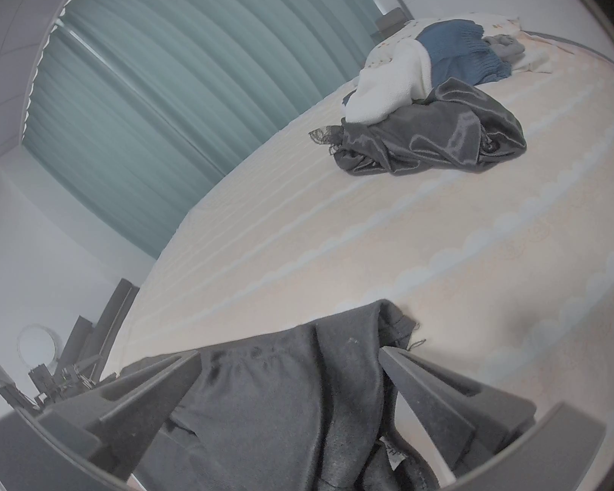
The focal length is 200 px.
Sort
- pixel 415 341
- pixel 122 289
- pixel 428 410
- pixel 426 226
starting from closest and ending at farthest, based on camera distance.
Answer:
pixel 428 410, pixel 415 341, pixel 426 226, pixel 122 289

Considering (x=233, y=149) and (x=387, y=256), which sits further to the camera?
(x=233, y=149)

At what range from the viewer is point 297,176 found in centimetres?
39.3

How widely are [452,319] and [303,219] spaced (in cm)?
21.2

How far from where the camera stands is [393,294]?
0.449ft

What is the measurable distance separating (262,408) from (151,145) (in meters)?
1.996

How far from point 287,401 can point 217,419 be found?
87mm

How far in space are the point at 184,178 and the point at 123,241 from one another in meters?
1.318

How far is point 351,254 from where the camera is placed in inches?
7.26

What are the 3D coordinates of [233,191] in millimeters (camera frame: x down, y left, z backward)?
(-216, 289, -733)

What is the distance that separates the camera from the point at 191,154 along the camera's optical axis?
1391 millimetres

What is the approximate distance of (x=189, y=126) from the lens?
1241 mm

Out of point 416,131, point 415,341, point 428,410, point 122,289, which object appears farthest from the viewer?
point 122,289

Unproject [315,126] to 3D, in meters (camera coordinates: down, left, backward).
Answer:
(-0.390, -0.033, -0.592)

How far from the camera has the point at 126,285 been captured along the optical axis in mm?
1661

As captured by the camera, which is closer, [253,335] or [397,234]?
[397,234]

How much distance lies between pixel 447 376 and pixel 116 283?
2.728 m

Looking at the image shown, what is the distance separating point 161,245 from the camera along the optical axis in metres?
2.041

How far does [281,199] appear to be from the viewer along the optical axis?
367mm

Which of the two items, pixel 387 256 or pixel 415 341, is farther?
pixel 387 256

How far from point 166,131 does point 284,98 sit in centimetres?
99.1

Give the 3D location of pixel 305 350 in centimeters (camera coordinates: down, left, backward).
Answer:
(8.3, 0.0, -14.3)

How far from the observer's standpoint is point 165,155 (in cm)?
135.4
